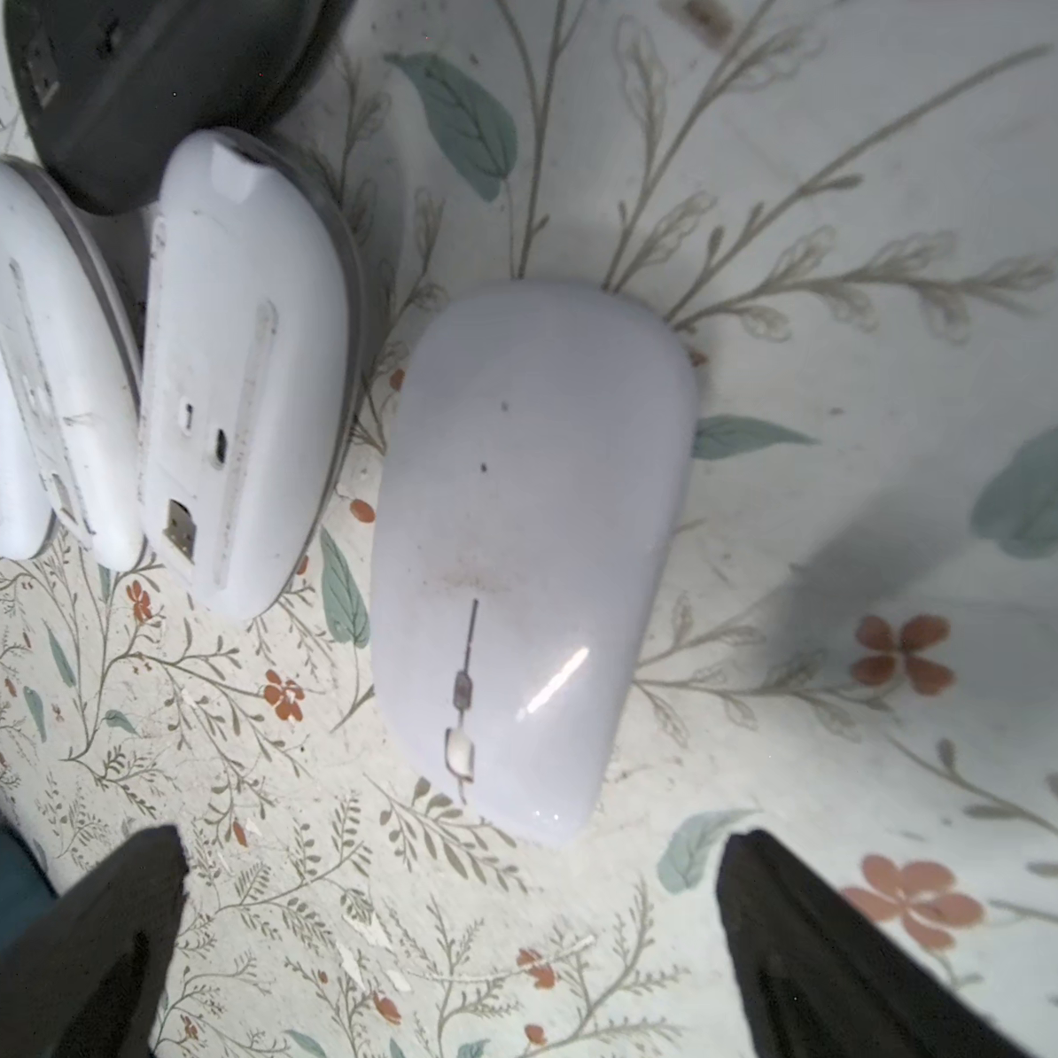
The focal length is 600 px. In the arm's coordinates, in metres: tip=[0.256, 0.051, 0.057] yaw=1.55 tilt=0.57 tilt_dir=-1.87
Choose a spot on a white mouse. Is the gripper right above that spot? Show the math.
White mouse: pixel (545, 423)
Where the gripper would land: (533, 759)
Offset right in the image ≈ -0.001 m
Offset up in the image ≈ 0.062 m
Image right, in the arm's axes = (cos(yaw), sin(yaw)) = (cos(1.55), sin(1.55)) = (0.021, 1.000)
Image up, in the arm's axes = (-sin(yaw), cos(yaw)) = (-1.000, 0.021)
Move = offset right × image right + offset up × image up = -0.001 × (0.021, 1.000) + 0.062 × (-1.000, 0.021) = (-0.062, 0.000) m
Target = tip + move = (0.256, 0.051) + (-0.062, 0.000) = (0.194, 0.051) m
Distance to move = √((-0.062)² + 0.000²) = 0.062 m
Lined up (within 0.02 m)? 0.062 ≥ 0.02, so no
